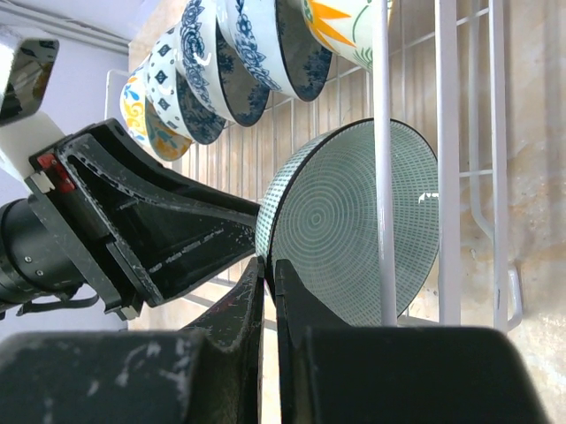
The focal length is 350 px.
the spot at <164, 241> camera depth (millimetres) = 196
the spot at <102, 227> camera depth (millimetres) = 176
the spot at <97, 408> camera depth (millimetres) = 29
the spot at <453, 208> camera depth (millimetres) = 131
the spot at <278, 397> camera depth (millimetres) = 380
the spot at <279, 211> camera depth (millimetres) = 139
